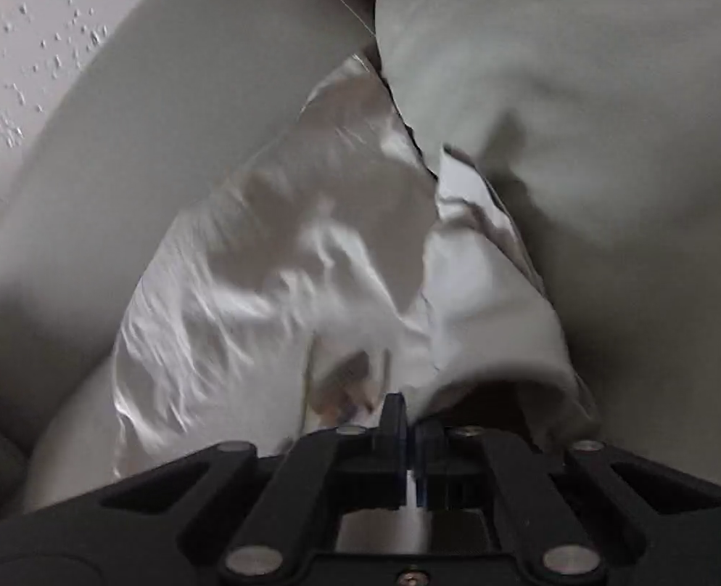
more remote of the spot at (63, 443) and the spot at (207, 489)	the spot at (63, 443)
sensor-to-spot at (625, 470) distance	78 mm
Distance (the spot at (390, 326), the spot at (625, 470))	217 mm
nearest to cam (the spot at (673, 454)|the spot at (390, 326))	the spot at (673, 454)
depth of the spot at (62, 293)	671 mm
the spot at (553, 133) distance to camera	233 mm
